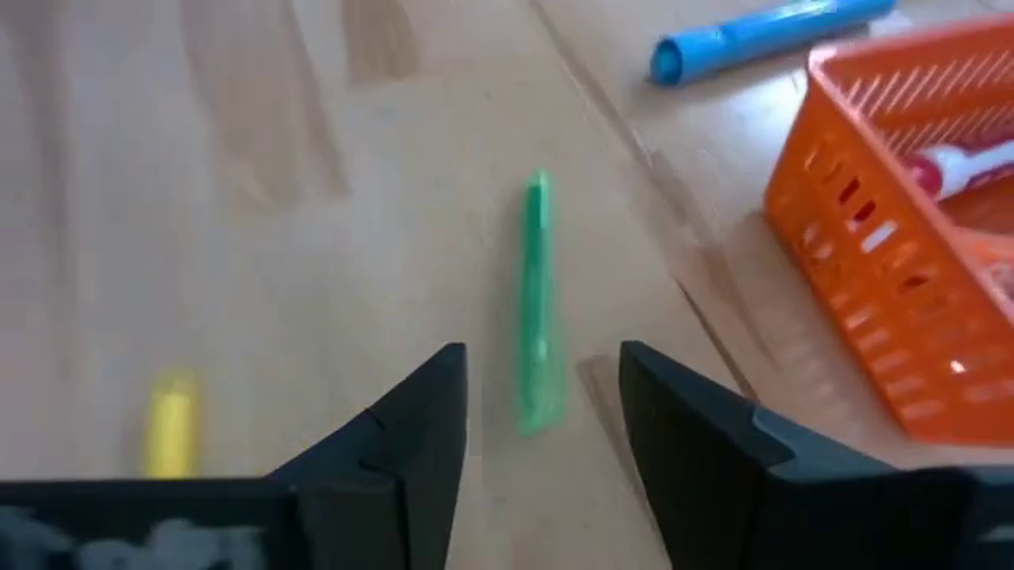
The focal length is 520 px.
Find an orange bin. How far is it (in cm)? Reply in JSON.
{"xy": [910, 252], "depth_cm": 12.4}
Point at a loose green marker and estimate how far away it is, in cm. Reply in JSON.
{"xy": [539, 301], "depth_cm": 15.9}
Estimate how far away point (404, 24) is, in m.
0.21
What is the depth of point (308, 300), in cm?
15.6
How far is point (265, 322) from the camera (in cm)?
15.2
